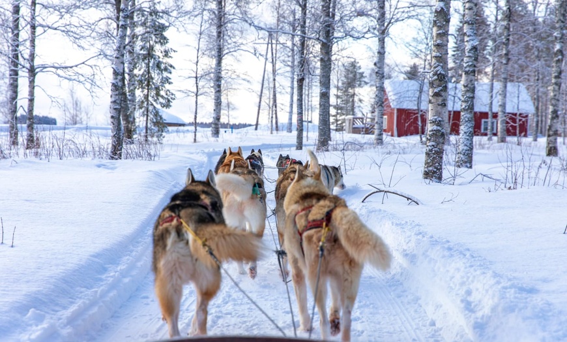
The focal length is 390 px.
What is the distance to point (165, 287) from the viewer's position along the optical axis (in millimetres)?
2590

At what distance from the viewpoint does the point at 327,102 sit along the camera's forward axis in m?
16.6

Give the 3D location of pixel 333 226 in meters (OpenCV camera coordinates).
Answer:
(0.35, 0.39, 2.73)

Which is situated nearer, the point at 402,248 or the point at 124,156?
the point at 402,248

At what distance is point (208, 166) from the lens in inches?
530

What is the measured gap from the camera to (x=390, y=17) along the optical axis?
16.0 metres

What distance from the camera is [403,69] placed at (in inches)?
1133

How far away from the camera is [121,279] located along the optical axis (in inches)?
154

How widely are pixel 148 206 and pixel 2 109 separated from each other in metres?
31.0

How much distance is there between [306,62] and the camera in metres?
16.5

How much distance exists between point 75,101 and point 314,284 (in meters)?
67.0

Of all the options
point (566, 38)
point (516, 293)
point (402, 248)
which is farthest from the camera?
point (566, 38)

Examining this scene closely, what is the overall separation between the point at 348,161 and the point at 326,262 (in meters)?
10.4

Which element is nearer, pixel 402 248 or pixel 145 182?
pixel 402 248

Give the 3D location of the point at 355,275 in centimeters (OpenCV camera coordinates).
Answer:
(50, 72, 270)

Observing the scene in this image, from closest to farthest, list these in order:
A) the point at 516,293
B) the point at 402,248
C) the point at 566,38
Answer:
the point at 516,293 → the point at 402,248 → the point at 566,38

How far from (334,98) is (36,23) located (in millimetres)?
45749

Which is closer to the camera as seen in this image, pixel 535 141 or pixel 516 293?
pixel 516 293

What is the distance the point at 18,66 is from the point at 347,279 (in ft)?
54.1

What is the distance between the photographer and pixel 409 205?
6582 mm

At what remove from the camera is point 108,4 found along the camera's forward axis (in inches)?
509

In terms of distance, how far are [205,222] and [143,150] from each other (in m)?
11.6

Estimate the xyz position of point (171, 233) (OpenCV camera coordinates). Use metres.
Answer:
(-0.77, 0.43, 2.66)
